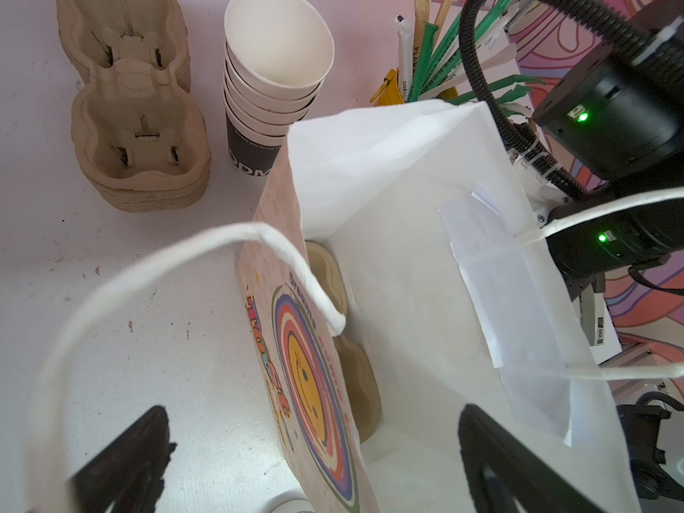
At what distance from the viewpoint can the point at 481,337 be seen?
0.662ft

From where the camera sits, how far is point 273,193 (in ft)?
0.457

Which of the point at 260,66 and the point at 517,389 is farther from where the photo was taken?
the point at 260,66

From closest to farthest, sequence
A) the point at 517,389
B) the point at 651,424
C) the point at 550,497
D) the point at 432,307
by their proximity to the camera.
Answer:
1. the point at 550,497
2. the point at 517,389
3. the point at 432,307
4. the point at 651,424

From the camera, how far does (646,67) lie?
153 millimetres

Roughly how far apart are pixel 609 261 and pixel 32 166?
51.9 centimetres

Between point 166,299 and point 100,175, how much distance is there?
0.134 meters

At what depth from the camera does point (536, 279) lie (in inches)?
6.41

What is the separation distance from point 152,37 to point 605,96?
1.311ft

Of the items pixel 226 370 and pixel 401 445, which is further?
pixel 226 370

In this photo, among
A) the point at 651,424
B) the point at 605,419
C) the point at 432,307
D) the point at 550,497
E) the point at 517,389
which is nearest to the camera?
the point at 550,497

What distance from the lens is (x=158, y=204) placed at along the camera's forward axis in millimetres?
271

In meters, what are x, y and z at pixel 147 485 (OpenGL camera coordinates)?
(-0.055, -0.061, -0.079)

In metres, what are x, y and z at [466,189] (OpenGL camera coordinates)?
(0.071, 0.037, -0.182)

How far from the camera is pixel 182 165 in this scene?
29.1 centimetres

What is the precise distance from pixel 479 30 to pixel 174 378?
50.0cm

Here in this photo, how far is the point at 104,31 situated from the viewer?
28.7 centimetres

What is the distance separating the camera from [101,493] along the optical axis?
0.200 ft

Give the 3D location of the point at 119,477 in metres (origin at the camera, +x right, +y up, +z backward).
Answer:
(-0.054, -0.050, -0.067)

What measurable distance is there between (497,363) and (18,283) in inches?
16.22

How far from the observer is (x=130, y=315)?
291 mm

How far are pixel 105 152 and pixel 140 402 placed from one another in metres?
0.226

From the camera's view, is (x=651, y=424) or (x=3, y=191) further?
(x=651, y=424)
